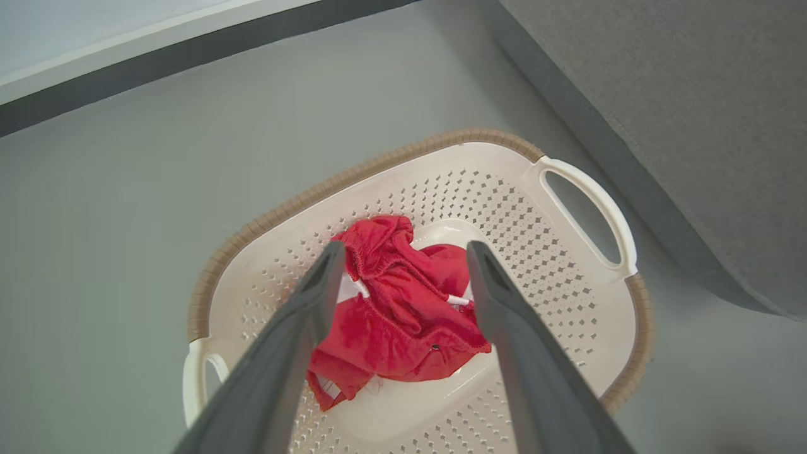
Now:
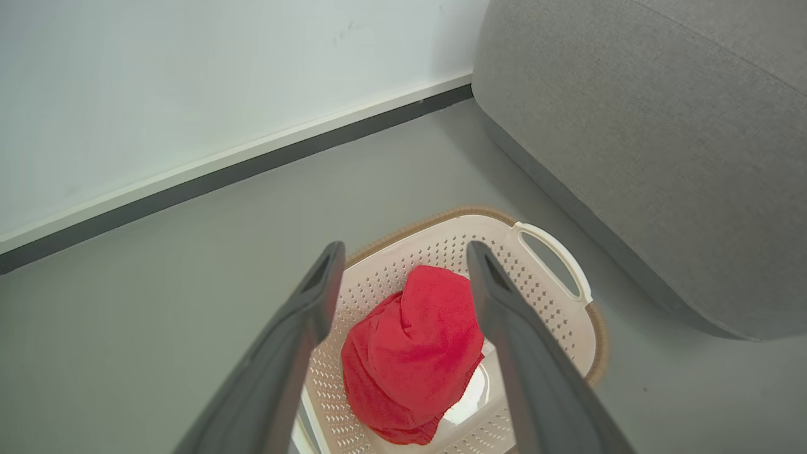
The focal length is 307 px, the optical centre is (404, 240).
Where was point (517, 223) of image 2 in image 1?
[543, 158]
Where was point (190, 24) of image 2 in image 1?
out of view
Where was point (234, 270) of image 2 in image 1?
[153, 204]
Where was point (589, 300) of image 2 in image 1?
[633, 271]
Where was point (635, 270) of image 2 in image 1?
[666, 226]
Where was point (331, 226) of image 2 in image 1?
[284, 149]
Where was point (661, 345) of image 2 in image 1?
[670, 311]
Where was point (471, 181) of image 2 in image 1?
[470, 98]
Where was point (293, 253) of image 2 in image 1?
[233, 184]
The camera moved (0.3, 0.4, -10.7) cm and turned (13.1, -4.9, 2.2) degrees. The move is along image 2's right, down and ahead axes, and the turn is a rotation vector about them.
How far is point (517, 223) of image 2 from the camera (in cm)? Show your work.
In image 1: (543, 158)
Lens distortion: small
With the camera's turn undone = (543, 158) rotated by (-13.1, 4.9, -2.2) degrees = (568, 222)
Shift in x = 568 - 517 = 51 px
Pixels from centre = 568 - 404 = 164 px
Depth = (focal length * move right - pixels from centre * move ahead) / shift = (307 * 0.3 - 164 * (-10.7)) / 51 = (92.1 - (-1754.8)) / 51 = 1846.9 / 51 = 36.2 cm
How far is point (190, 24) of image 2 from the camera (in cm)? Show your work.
In image 1: out of view, so can't triangulate
Depth ≈ 37.7 cm
